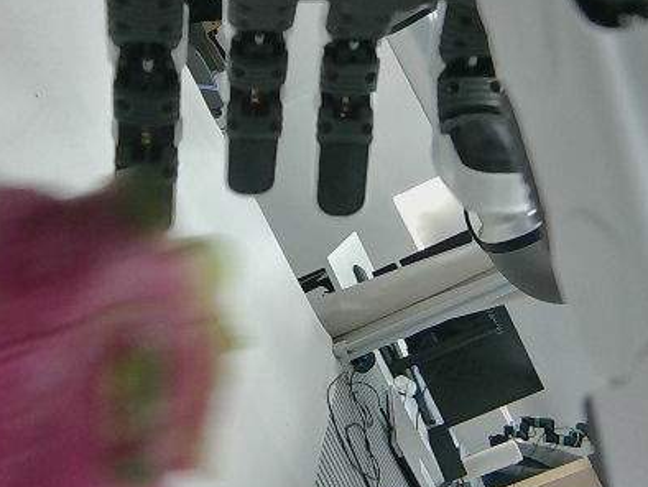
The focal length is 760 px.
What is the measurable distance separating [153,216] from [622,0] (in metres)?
0.102

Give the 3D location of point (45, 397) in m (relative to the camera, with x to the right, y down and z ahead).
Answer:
(-0.048, 0.027, 0.132)

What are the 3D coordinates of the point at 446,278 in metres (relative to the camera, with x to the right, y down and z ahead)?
(0.198, 0.056, 1.259)

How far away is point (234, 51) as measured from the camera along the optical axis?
0.671 ft

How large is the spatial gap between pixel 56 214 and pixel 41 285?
0.018 meters

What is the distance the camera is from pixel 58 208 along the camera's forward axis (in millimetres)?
151

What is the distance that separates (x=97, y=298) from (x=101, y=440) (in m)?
0.025

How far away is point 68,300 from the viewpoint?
13.7cm

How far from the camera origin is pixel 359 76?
0.206m

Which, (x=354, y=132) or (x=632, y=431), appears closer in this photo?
(x=632, y=431)

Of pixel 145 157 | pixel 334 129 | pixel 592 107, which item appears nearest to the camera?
pixel 592 107

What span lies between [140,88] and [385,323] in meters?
1.168

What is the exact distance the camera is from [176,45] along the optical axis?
16.1 centimetres

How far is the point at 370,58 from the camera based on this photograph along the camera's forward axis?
201 mm

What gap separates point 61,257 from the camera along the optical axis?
0.142 meters

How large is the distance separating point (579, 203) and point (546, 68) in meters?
0.015

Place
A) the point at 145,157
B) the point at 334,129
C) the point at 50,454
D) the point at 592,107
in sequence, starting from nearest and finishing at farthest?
the point at 592,107, the point at 50,454, the point at 145,157, the point at 334,129

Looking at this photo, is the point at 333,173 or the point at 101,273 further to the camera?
the point at 333,173

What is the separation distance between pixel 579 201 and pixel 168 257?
0.301 ft

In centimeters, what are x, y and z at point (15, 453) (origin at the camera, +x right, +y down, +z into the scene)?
(-5.3, 3.6, 13.0)

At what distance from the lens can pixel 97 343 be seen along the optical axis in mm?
140

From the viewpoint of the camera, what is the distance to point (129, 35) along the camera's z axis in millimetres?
156

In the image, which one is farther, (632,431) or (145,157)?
(145,157)
